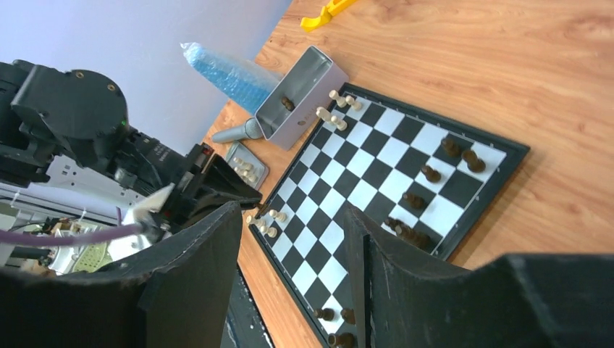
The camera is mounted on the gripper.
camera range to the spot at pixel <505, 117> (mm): 352
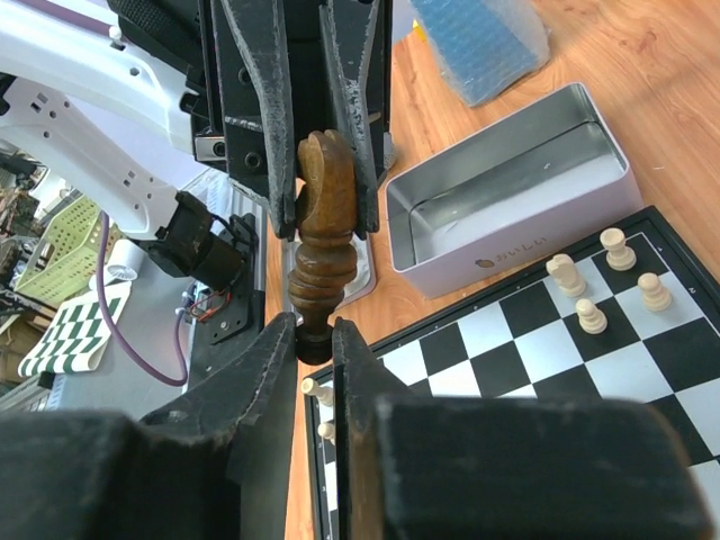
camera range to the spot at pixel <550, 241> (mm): 377
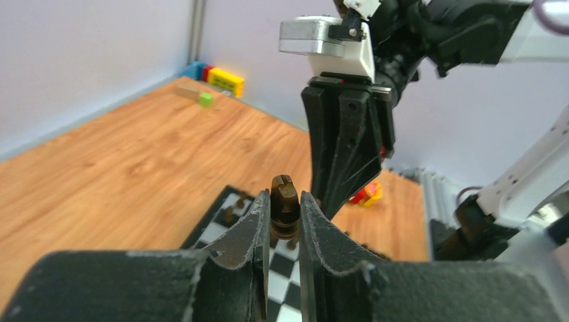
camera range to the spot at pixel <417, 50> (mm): 293
